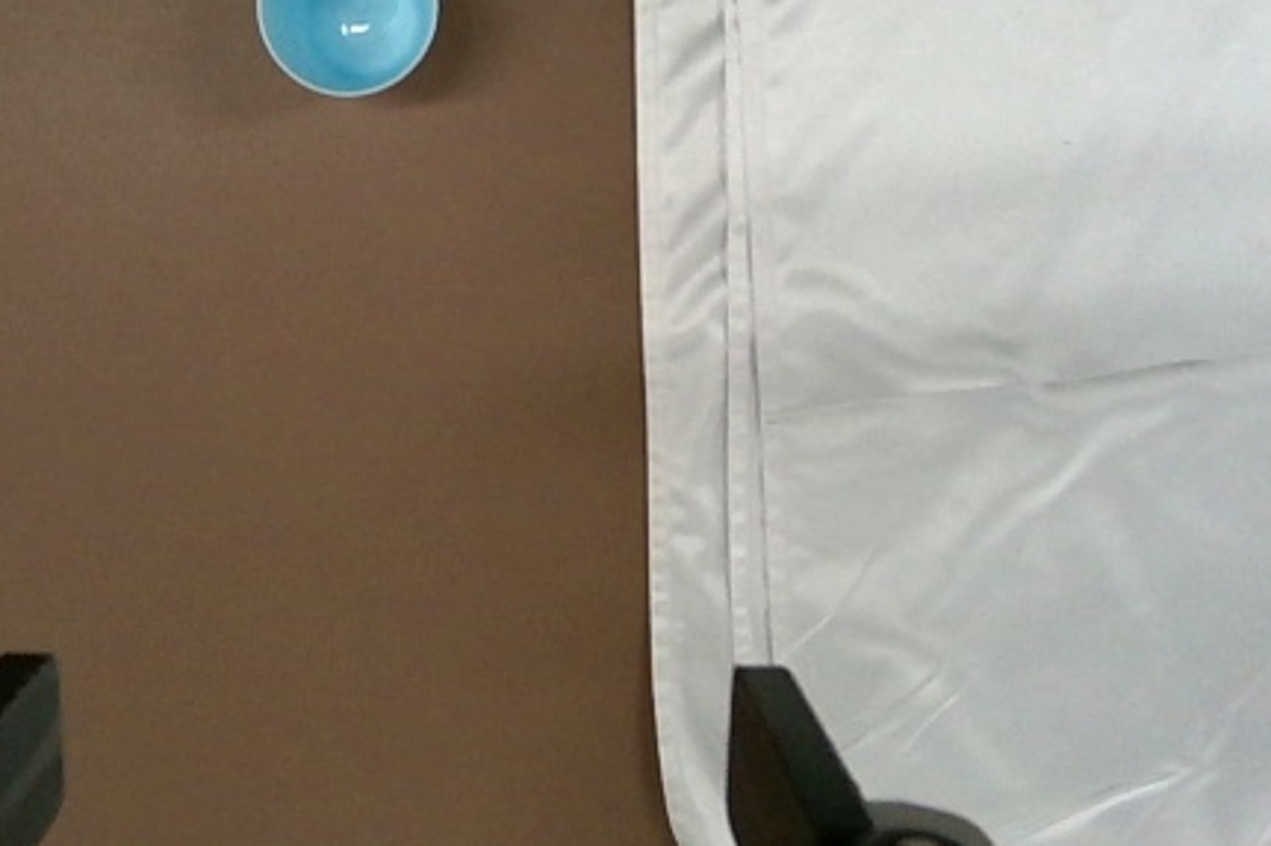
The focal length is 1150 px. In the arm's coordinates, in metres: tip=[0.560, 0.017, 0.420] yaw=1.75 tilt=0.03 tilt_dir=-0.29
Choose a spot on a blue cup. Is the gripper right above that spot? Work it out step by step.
Blue cup: pixel (346, 4)
Going straight down, the gripper lands at: (461, 313)
Gap right in the picture ≈ -0.053 m
Gap up in the picture ≈ 0.154 m
Picture right, in the arm's axes = (cos(yaw), sin(yaw)) = (cos(1.75), sin(1.75)) = (-0.178, 0.984)
Picture up, in the arm's axes = (-sin(yaw), cos(yaw)) = (-0.984, -0.178)
Move = gap right · picture right + gap up · picture up = -0.053 · (-0.178, 0.984) + 0.154 · (-0.984, -0.178) = (-0.142, -0.080) m
Target = tip + move = (0.560, 0.017) + (-0.142, -0.080) = (0.418, -0.063) m
Length of the move = √((-0.142)² + (-0.080)²) = 0.163 m
Lined up (within 0.02 m)? 0.163 ≥ 0.02, so no
